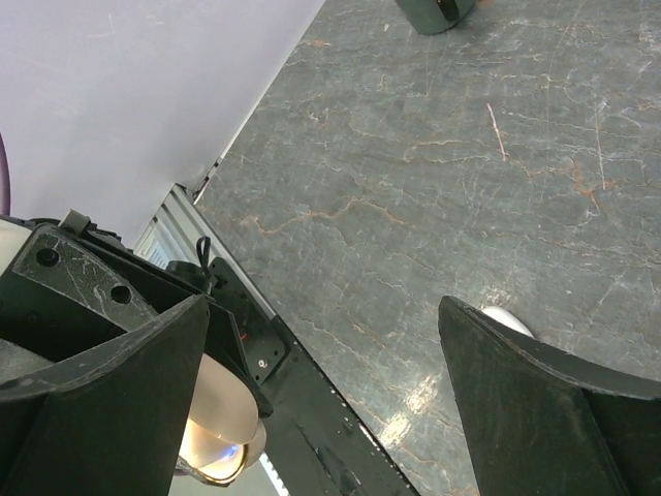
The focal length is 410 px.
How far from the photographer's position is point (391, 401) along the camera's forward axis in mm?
394

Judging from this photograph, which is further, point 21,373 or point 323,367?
point 323,367

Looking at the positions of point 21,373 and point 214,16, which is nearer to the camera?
point 21,373

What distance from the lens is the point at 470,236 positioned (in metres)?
0.391

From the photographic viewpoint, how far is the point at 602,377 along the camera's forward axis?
0.075 metres

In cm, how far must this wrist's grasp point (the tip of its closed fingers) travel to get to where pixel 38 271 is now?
12.1

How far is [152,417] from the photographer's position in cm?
10.1

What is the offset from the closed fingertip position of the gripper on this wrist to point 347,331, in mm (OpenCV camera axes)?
(23, 69, 294)

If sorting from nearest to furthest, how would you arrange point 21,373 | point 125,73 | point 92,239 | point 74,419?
point 74,419 < point 21,373 < point 92,239 < point 125,73

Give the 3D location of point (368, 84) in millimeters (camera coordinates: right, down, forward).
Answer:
(51, -212, 519)

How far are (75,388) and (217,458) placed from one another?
0.293 ft

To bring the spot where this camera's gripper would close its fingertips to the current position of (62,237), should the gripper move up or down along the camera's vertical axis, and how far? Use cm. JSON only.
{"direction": "up", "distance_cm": 2.6}

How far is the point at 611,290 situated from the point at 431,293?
14.9 centimetres

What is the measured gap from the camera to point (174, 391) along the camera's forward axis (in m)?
0.115

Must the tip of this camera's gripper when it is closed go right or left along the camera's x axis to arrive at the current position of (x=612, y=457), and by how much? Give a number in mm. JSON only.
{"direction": "right", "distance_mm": 45}

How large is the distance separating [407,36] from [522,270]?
32.8 cm

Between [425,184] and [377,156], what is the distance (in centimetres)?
7.7

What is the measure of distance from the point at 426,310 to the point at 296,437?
7.91 inches

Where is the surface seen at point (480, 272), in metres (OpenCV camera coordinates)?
(0.142, 0.022, 0.377)

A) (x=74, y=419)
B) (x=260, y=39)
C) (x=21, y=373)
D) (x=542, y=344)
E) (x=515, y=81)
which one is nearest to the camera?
(x=74, y=419)

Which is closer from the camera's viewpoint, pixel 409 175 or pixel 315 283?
pixel 409 175

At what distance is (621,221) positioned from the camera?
0.323 metres

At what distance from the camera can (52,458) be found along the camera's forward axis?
6.5 cm

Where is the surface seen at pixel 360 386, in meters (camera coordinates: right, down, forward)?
(0.033, 0.143, 0.417)

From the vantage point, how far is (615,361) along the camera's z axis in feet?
0.991

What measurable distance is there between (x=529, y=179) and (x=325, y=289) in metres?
0.243

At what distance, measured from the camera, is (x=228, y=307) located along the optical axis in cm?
52.4
